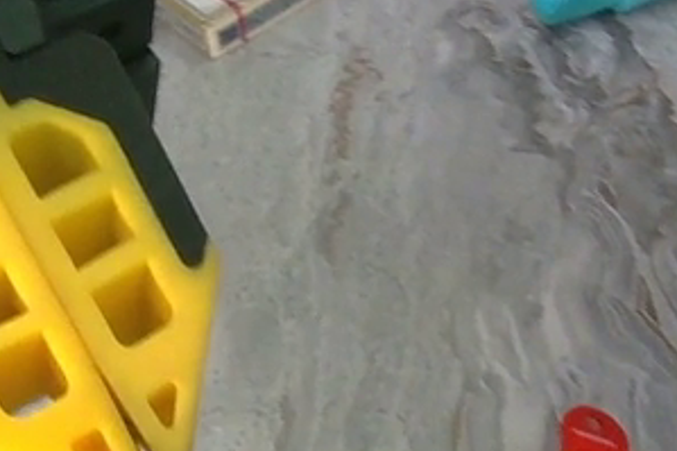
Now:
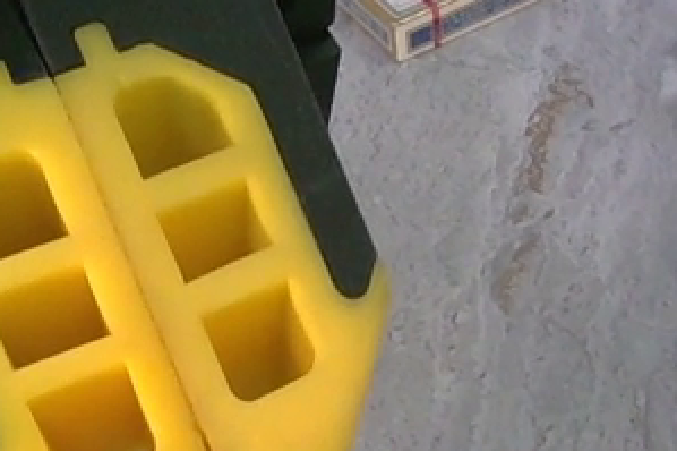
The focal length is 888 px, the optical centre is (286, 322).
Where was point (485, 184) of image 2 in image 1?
[301, 158]
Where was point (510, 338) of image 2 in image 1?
[337, 283]
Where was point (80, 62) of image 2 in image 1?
out of view
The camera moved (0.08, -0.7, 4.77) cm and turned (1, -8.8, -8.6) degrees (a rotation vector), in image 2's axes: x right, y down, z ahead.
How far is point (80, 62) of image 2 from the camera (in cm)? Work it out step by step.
Same point in image 1: out of view, so can't triangulate
Depth ≈ 9.2 cm
